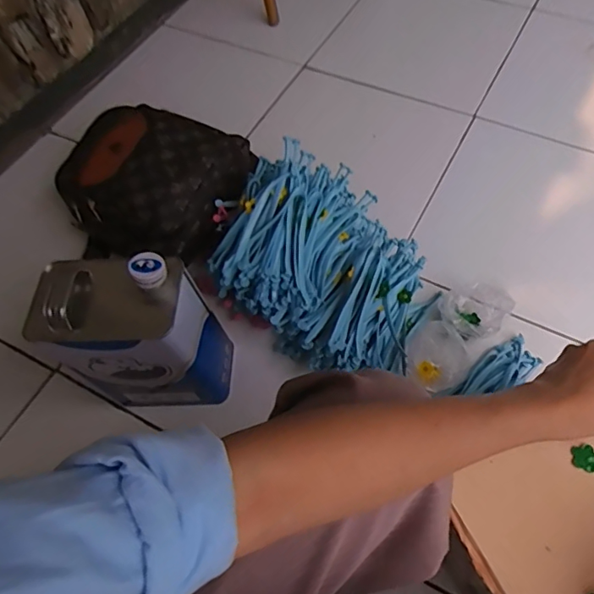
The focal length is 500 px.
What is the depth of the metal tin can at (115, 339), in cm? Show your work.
Opposite edges: (23, 336), (228, 336)
Physical size ≈ 26.5 cm
Size in pixels = 228 − 23 = 205 px
Distance = focal length × physical size / size in pixels = 500 × 26.5 / 205 = 64.6 cm
